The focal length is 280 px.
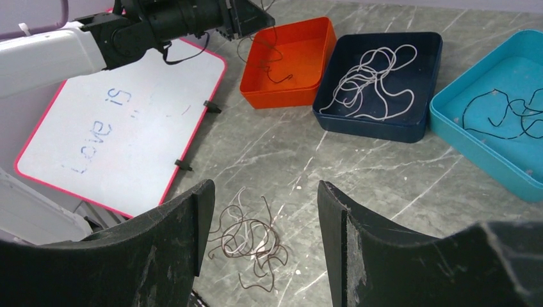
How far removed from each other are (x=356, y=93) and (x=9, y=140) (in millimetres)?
720

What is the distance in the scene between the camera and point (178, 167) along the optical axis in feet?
2.060

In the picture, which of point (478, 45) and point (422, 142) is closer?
point (422, 142)

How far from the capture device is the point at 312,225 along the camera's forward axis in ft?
1.527

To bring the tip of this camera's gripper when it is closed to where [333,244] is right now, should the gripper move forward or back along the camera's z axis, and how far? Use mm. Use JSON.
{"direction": "back", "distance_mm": 42}

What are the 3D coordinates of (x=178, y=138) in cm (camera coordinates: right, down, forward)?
(-22.2, -3.1, 62.8)

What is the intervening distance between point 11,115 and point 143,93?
10.23 inches

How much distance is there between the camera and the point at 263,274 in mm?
465

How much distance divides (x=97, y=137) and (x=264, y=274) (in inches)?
18.00

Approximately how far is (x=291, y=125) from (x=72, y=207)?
0.623m

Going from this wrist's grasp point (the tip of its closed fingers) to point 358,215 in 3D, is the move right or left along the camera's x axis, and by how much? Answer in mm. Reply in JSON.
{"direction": "right", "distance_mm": 33}

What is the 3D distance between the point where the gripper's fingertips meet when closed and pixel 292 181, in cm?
37.0

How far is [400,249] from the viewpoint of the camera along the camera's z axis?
0.050 metres

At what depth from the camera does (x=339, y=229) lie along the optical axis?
99mm

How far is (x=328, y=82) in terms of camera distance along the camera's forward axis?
21.03 inches

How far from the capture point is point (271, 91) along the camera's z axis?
0.559 meters

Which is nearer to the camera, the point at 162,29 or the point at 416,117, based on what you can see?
the point at 162,29

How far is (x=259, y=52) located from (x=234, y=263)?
46.9cm

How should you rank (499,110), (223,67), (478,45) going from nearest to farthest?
(499,110) → (478,45) → (223,67)

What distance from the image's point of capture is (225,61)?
67.0 cm

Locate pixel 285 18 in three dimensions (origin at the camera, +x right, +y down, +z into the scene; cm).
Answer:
(2.3, -35.2, 72.8)

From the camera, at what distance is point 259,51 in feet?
2.175

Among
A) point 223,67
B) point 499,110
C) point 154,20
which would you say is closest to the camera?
point 154,20

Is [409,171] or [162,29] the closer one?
[162,29]

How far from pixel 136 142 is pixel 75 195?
16.0 centimetres

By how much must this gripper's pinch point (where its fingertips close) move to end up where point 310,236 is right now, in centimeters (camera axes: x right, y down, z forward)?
(6.3, 12.0, 30.9)

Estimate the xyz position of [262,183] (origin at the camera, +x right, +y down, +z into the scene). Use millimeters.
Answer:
(-26, 61, 540)
